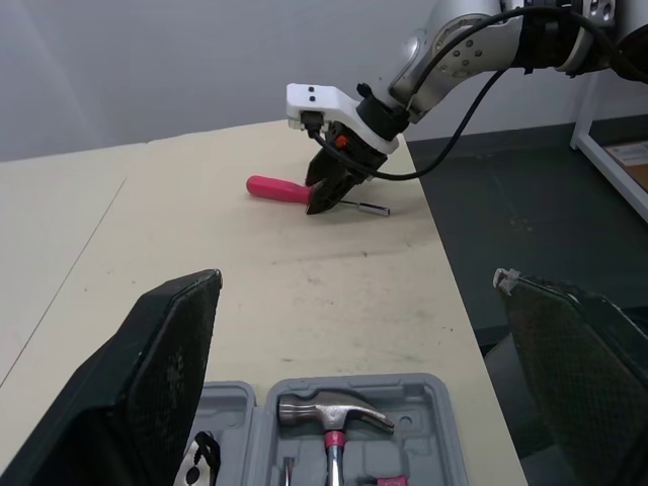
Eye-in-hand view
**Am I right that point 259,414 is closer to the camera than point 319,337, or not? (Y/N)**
Y.

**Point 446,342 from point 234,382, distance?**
~156 mm

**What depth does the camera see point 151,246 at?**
432 mm.

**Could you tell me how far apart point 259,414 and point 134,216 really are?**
It's about 327 mm.

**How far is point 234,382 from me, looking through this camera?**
Around 277 mm.

